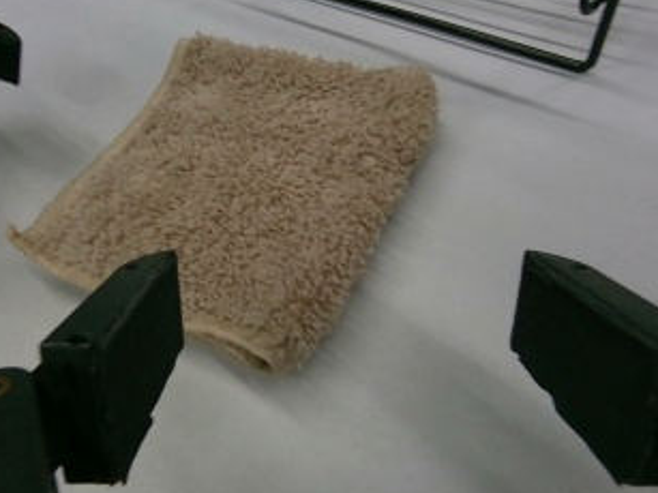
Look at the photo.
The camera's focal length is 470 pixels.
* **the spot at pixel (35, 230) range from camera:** 17.2 cm
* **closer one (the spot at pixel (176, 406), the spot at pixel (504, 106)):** The spot at pixel (176, 406)
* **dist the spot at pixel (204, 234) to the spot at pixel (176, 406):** 5.6 cm
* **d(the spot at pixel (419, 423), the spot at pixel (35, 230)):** 15.3 cm
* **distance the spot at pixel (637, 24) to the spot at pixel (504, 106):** 7.3 cm
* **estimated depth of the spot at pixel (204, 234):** 15.8 cm
